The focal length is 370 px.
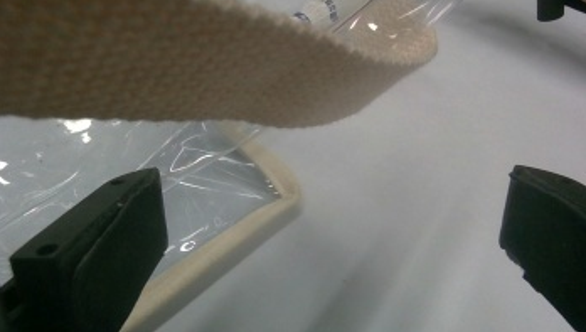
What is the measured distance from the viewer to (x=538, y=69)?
0.334 metres

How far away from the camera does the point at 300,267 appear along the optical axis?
15.7 cm

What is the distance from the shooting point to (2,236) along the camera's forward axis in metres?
0.140

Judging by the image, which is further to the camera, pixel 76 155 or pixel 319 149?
pixel 319 149

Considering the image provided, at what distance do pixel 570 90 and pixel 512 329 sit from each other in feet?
0.858

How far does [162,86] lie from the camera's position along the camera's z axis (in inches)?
1.80

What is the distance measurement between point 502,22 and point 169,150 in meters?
0.400

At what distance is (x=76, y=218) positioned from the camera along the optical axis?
0.065 m

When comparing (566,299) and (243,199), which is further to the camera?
(243,199)

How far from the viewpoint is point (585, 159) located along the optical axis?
0.251 metres

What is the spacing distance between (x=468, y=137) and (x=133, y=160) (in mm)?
206

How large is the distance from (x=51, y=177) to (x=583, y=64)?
463 millimetres

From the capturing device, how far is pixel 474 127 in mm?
252

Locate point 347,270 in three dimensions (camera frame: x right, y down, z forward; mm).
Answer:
(24, 46, 160)

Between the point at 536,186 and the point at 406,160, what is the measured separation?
137mm

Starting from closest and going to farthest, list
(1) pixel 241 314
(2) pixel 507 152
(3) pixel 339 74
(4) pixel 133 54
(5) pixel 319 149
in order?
1. (4) pixel 133 54
2. (3) pixel 339 74
3. (1) pixel 241 314
4. (5) pixel 319 149
5. (2) pixel 507 152

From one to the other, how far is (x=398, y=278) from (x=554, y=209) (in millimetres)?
97

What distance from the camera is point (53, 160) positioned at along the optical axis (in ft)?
0.552

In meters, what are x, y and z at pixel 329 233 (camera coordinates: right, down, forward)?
(0.017, 0.031, 0.172)

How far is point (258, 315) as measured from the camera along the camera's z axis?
140mm

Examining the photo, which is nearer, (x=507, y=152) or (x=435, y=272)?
(x=435, y=272)

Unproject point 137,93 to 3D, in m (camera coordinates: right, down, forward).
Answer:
(-0.020, -0.009, 0.045)

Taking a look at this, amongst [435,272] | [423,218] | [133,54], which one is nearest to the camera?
[133,54]
